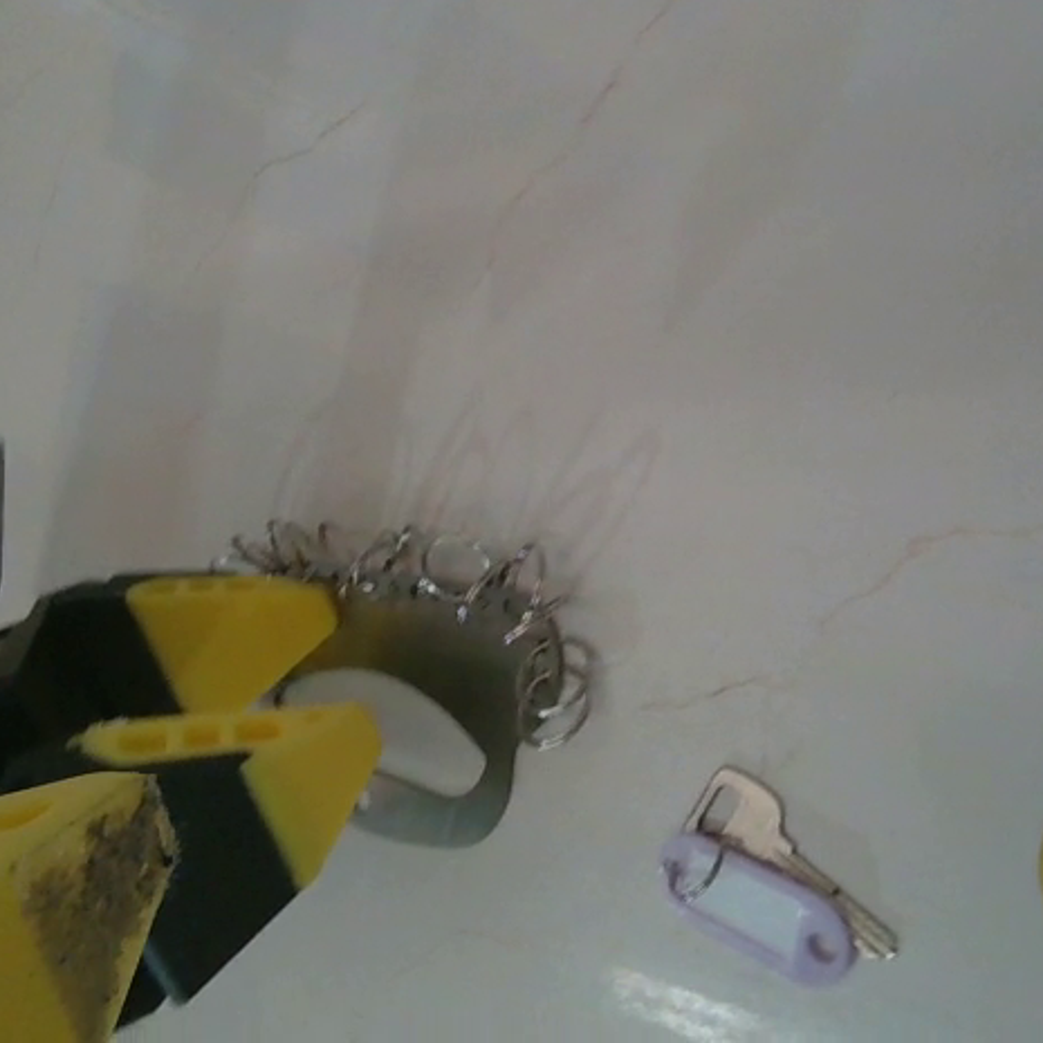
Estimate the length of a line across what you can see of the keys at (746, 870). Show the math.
Actual size: about 4.9 cm
Edge pixels: (689, 813), (849, 973)
Size in the image = sqrt((849 - 689)^2 + (973 - 813)^2) = 226 px
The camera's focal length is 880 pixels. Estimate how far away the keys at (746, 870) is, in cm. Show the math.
Depth = focal length * actual size / size in the image = 880 * 4.9 / 226 = 19.1 cm
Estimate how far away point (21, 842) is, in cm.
7.4
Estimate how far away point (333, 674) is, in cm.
30.2
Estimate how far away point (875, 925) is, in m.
0.19
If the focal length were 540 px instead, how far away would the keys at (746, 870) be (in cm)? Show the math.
Depth = focal length * actual size / size in the image = 540 * 4.9 / 226 = 11.7 cm
